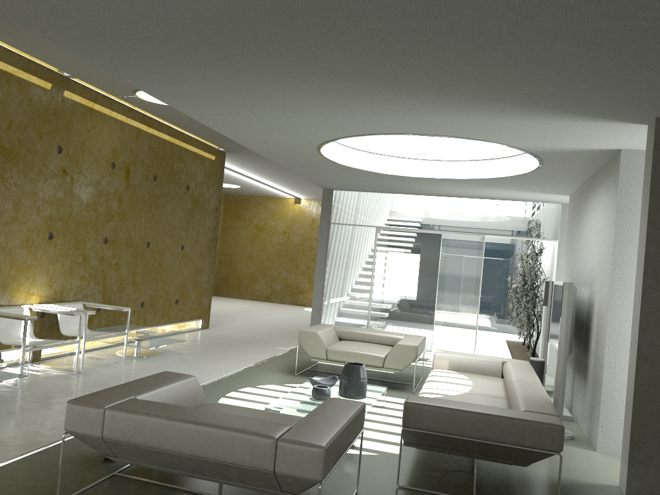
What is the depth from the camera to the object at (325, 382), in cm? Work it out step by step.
Opposite edges: (309, 381), (337, 379)
Physical size across the view ≈ 28.1 cm
Size in pixels = √((337 − 309)² + (381 − 379)²) = 28 px
Focal length ≈ 570 px
Distance from the camera = focal length × physical size ÷ size in pixels = 570 × 28.1 ÷ 28 = 572.0 cm
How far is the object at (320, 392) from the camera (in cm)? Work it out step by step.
Opposite edges: (311, 392), (330, 392)
Physical size across the view ≈ 17.7 cm
Size in pixels = 330 − 311 = 19 px
Distance from the camera = focal length × physical size ÷ size in pixels = 570 × 17.7 ÷ 19 = 531.0 cm
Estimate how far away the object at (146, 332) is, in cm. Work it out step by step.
Opposite edges: (134, 331), (156, 333)
Physical size across the view ≈ 28.7 cm
Size in pixels = √((156 − 134)² + (333 − 331)²) = 22 px
Distance from the camera = focal length × physical size ÷ size in pixels = 570 × 28.7 ÷ 22 = 743.6 cm
